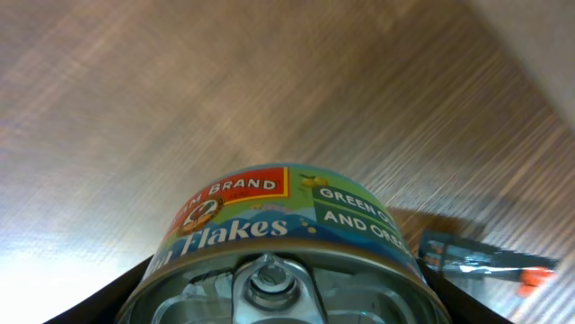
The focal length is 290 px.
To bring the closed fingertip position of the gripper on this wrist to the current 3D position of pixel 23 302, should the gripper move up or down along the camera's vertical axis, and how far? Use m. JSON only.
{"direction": "down", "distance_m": 0.042}

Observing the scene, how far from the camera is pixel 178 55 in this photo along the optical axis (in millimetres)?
155

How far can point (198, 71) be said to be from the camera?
0.514 ft

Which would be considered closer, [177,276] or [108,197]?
[177,276]

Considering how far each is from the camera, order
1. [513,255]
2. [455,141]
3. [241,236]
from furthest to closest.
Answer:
[455,141], [513,255], [241,236]

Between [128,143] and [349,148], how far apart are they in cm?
12.1

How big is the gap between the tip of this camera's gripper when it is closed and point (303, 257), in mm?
39

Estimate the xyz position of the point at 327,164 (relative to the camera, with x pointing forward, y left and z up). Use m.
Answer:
(0.168, -0.024, -0.002)

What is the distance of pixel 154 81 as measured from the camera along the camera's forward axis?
0.508 feet

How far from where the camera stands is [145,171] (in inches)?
6.22

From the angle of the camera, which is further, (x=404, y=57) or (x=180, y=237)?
(x=404, y=57)

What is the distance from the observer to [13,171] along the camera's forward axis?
0.15m

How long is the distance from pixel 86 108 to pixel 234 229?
13.7 cm

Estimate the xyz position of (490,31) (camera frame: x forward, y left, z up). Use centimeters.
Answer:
(17.2, -12.3, 7.7)

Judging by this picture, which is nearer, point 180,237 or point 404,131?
point 180,237

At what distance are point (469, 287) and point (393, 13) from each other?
174 mm

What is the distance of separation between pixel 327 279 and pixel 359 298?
0.42 inches

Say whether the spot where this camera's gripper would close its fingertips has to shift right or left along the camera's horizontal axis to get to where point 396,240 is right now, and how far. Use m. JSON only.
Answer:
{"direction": "right", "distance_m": 0.028}

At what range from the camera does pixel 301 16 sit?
16.0cm

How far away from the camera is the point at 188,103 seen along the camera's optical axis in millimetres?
158

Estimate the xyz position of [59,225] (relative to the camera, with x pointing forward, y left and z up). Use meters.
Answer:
(0.155, 0.121, -0.035)

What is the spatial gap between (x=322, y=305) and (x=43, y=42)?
181 mm

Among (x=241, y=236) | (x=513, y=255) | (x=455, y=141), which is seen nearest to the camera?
(x=241, y=236)

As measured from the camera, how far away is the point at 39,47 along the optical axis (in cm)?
14.8

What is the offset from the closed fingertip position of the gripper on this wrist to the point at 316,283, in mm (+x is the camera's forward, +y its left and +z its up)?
(-32, -7, 9)

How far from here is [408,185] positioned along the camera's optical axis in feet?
0.57

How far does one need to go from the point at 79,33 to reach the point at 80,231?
0.343 feet
